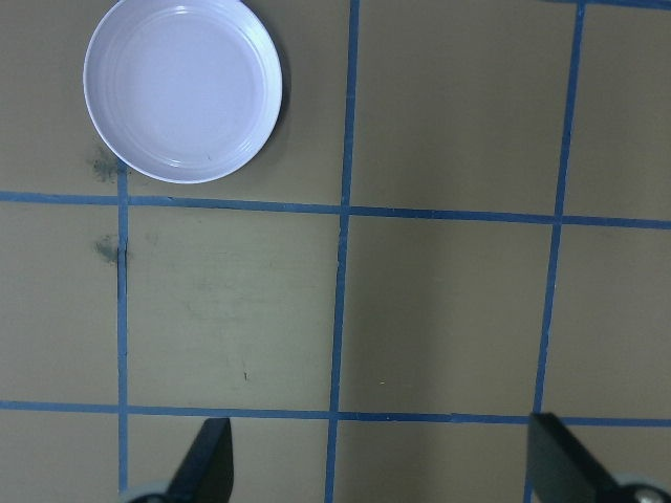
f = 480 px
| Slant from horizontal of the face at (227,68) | 1° |
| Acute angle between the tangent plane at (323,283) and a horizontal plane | 0° |
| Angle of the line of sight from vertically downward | 7° |
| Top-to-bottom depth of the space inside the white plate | 2.0 centimetres |
